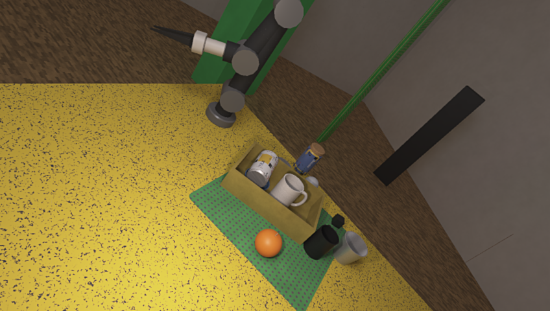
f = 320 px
* **sensor-to-pixel [405, 289] distance (millimeters):** 1097
* **3D dist the jar seen at [309, 159] to the cup seen at [345, 251] (millimeters):** 364
* **the mug seen at [287, 192] vs the jar seen at [309, 159] nearer:** mug
* **camera range to the cube seen at [338, 221] (millimeters):** 1107
* **pixel [308, 207] depth value (millimeters):** 1108
* **lens-to-cup seen at [345, 251] distance (millimeters):** 968
* **camera range to pixel [264, 50] (millimeters):** 1009
